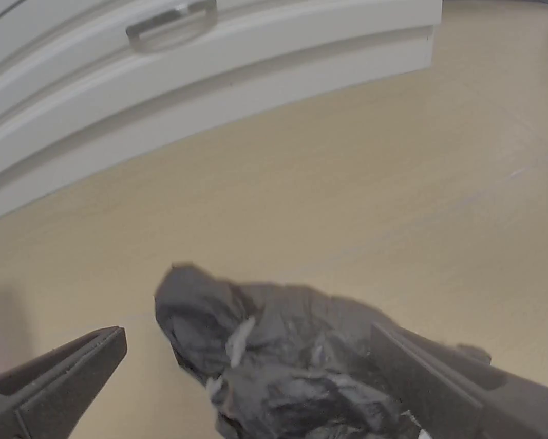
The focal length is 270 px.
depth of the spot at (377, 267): 21 centimetres.
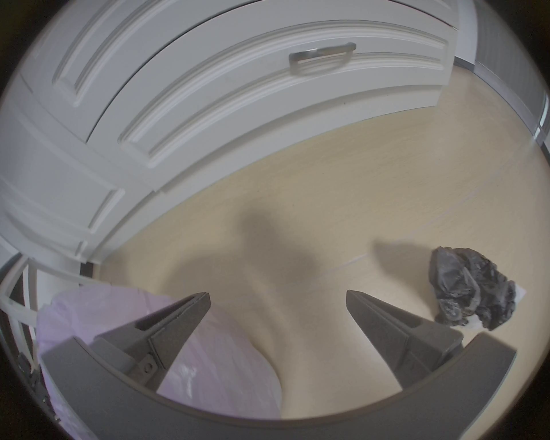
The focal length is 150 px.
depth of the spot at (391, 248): 18 centimetres.
